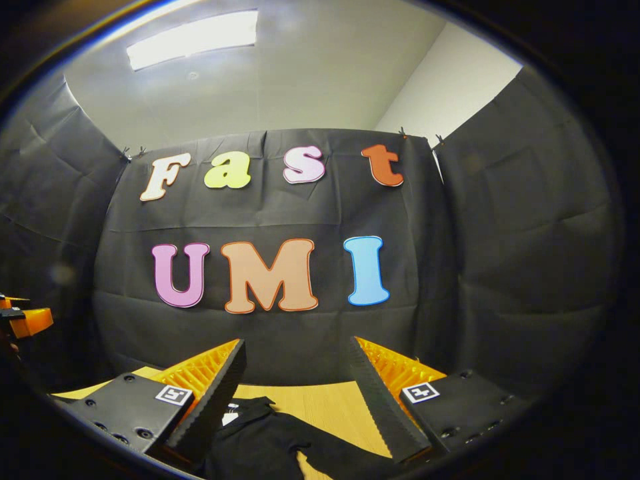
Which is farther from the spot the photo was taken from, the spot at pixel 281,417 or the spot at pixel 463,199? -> spot at pixel 463,199
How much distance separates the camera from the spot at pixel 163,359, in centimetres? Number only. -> 60.6
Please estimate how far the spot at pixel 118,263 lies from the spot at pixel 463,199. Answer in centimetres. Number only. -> 178.8
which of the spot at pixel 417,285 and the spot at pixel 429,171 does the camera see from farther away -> spot at pixel 429,171
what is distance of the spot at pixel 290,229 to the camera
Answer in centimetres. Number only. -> 86.9
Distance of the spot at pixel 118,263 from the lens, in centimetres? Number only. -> 73.1
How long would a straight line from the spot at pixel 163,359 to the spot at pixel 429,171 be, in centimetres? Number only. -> 167.2
